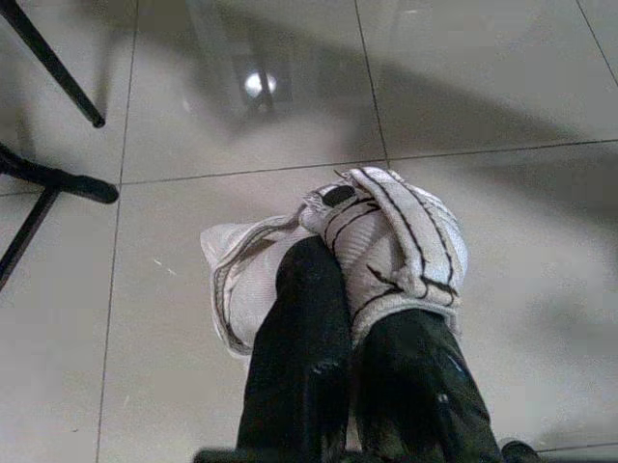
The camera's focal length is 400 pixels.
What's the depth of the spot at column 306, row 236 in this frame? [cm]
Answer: ~9.0 cm
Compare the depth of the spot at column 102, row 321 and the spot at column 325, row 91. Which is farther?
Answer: the spot at column 325, row 91
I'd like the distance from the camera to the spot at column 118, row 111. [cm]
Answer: ~90.6 cm
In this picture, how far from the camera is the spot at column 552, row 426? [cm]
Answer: ~67.0 cm
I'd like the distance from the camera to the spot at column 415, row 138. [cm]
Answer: ~87.8 cm
